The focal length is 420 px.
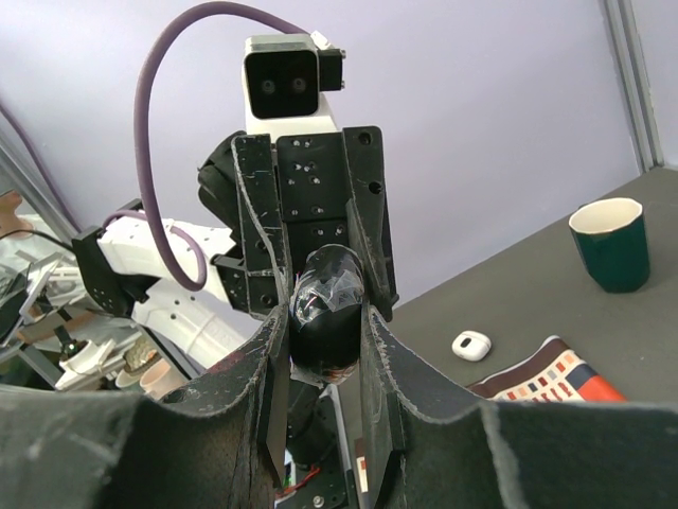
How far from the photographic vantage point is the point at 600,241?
52.7 cm

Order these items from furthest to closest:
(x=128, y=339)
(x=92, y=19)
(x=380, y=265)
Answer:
1. (x=128, y=339)
2. (x=92, y=19)
3. (x=380, y=265)

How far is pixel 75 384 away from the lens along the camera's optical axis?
127.4cm

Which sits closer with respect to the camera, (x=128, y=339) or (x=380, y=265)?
(x=380, y=265)

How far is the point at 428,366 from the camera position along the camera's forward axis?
93 mm

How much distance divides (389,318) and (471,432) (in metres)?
0.13

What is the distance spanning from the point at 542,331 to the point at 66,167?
808 mm

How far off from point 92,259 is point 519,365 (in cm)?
54.6

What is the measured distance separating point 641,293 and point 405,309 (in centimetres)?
37.8

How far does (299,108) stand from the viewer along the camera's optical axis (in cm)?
25.3

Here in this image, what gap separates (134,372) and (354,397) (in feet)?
1.91

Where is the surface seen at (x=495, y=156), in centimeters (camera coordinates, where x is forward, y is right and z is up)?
(78.2, 29.6, 19.2)

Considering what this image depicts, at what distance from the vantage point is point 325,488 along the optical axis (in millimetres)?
534

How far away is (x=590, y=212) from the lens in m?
0.57

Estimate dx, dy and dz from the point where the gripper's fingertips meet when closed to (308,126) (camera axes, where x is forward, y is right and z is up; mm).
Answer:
(104, -15, 100)

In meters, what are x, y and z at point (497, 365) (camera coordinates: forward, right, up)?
(0.573, 0.220, -0.149)

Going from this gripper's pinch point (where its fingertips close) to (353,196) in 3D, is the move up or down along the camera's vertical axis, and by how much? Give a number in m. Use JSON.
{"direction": "up", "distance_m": 0.052}

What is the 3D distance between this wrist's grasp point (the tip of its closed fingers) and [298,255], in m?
0.10

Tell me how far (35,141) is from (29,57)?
0.13 m

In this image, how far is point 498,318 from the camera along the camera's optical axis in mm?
652

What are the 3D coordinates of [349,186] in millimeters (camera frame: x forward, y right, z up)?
(224, 6, 39)

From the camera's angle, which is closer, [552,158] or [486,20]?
[486,20]

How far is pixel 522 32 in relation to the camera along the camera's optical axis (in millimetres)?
709

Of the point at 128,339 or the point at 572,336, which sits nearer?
the point at 572,336

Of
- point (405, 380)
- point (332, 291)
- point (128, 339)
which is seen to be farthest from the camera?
point (128, 339)

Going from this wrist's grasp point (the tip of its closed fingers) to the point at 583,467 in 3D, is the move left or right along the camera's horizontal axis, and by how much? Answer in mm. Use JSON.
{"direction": "right", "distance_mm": 22}

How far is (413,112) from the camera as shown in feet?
2.42
